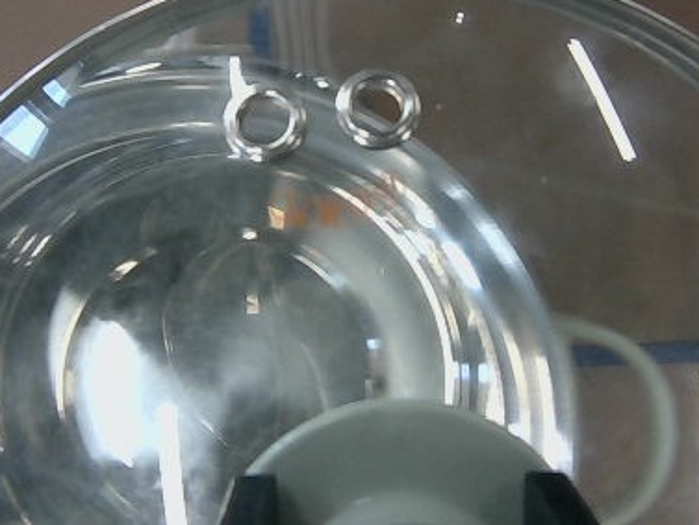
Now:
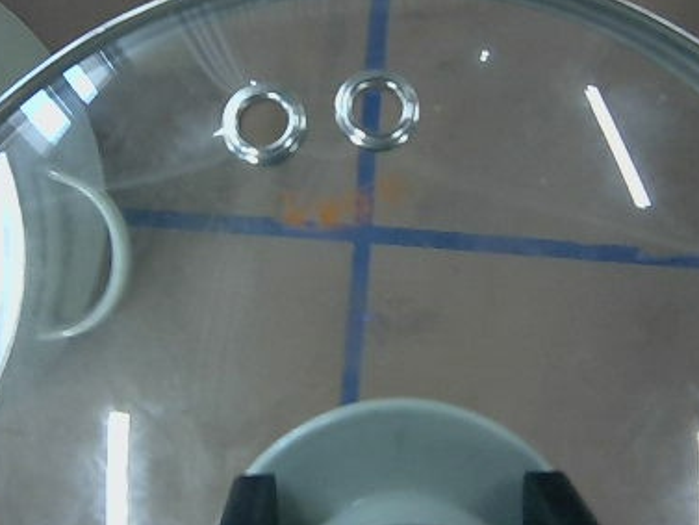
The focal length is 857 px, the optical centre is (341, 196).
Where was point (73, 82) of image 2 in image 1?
moved
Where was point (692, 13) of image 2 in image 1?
out of view
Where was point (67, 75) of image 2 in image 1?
moved
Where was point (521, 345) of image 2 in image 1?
out of view
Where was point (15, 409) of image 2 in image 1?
out of view
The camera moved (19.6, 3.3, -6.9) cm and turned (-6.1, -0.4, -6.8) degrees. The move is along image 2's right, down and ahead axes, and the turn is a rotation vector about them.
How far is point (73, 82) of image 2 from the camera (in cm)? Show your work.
Match in image 1: it moved, so can't triangulate
Depth by eye ≈ 19.6 cm
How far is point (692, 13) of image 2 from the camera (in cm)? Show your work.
Match in image 1: out of view, so can't triangulate
Depth by eye ≈ 45.4 cm
